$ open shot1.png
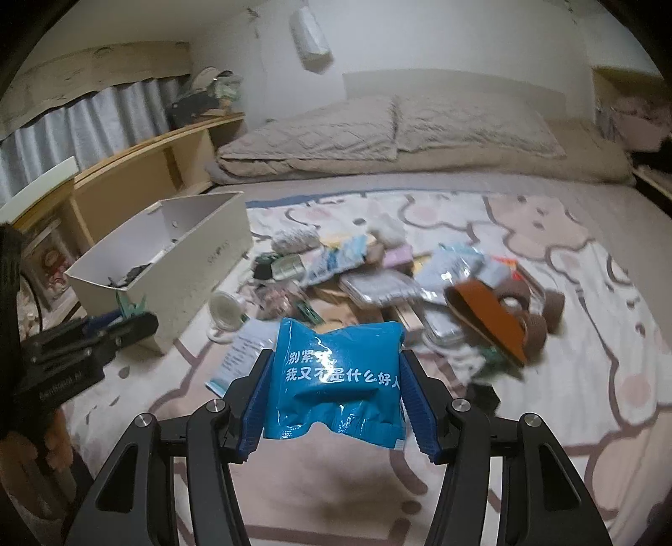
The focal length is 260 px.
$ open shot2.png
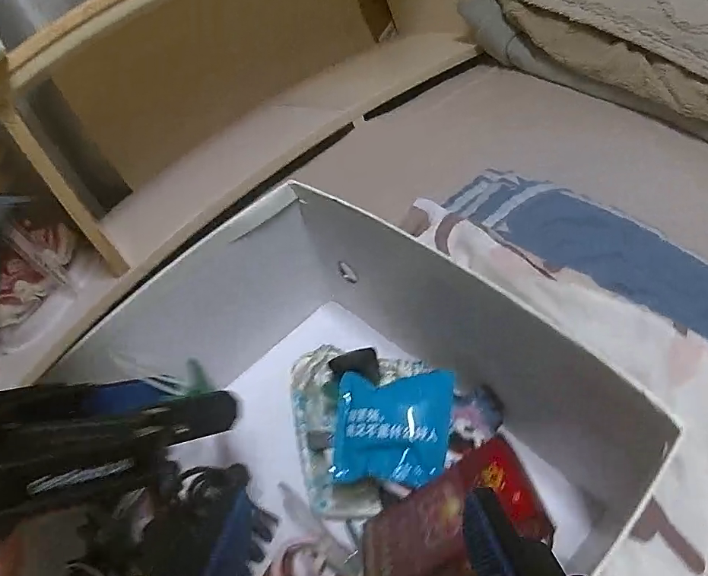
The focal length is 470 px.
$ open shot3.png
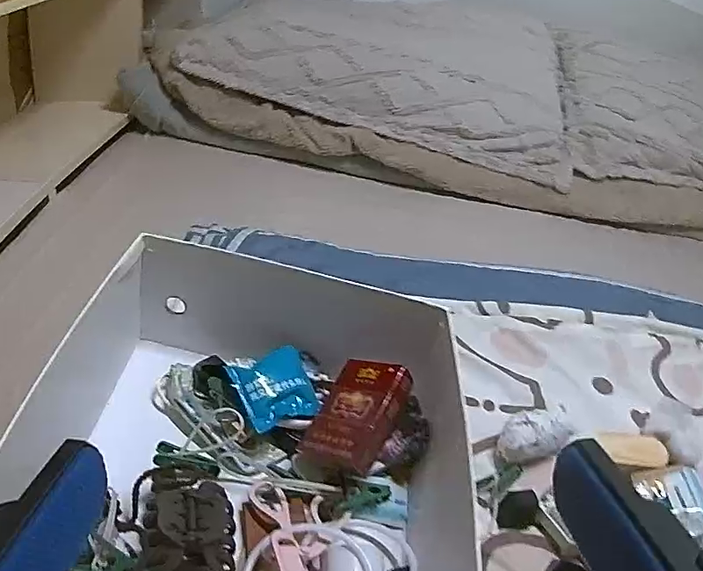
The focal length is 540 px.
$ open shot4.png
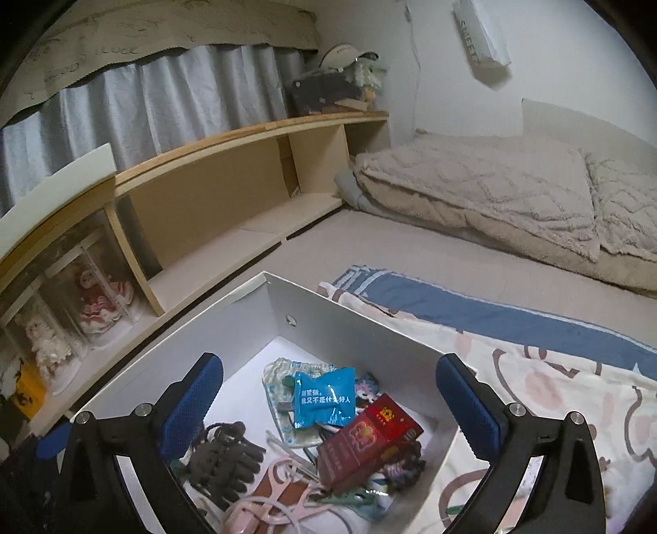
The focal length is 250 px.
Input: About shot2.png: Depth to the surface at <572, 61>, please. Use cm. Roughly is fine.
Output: About 53 centimeters.
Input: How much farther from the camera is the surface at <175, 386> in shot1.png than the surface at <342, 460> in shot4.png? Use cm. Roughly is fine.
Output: 6 centimeters.
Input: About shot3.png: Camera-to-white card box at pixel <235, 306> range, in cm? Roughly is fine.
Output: About 45 centimeters.
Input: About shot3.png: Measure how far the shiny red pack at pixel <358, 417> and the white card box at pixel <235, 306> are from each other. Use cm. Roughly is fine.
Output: About 15 centimeters.
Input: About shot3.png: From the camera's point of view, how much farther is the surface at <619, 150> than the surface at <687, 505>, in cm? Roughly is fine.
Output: About 51 centimeters.
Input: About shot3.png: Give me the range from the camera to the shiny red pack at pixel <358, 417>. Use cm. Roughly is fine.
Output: About 38 centimeters.
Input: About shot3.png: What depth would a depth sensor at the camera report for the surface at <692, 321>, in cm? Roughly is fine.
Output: About 64 centimeters.
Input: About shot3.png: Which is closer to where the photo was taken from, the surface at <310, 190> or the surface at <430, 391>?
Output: The surface at <430, 391>.
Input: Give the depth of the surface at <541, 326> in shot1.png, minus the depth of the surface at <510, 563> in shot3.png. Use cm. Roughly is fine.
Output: -17 centimeters.
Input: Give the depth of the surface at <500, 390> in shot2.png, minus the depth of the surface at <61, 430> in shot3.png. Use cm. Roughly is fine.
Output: -7 centimeters.
